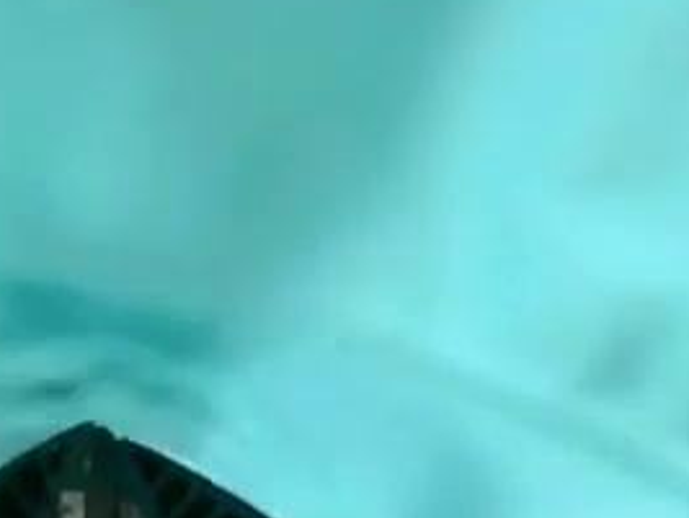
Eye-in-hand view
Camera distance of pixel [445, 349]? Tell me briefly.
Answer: Measured from the camera, pixel [445, 349] is 153 mm away.
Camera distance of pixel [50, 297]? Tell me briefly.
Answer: Measured from the camera, pixel [50, 297] is 143 mm away.
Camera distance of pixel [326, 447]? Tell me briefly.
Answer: Measured from the camera, pixel [326, 447] is 157 mm away.
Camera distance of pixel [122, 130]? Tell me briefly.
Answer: Measured from the camera, pixel [122, 130] is 136 mm away.
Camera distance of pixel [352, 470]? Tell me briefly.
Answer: Measured from the camera, pixel [352, 470] is 158 mm away.
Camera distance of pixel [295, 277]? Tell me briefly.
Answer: Measured from the camera, pixel [295, 277] is 146 mm away.
